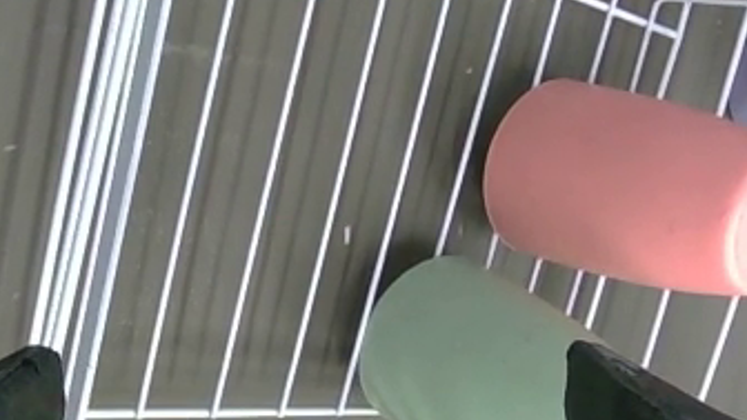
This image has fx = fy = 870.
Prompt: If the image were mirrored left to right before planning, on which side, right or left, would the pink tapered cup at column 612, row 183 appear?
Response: left

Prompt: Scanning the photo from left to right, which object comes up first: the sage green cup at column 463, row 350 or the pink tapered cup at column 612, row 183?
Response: the sage green cup

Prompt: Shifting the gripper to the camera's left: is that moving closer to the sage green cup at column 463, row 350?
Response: no

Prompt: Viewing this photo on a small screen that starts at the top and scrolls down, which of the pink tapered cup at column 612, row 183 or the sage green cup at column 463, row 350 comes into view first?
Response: the pink tapered cup

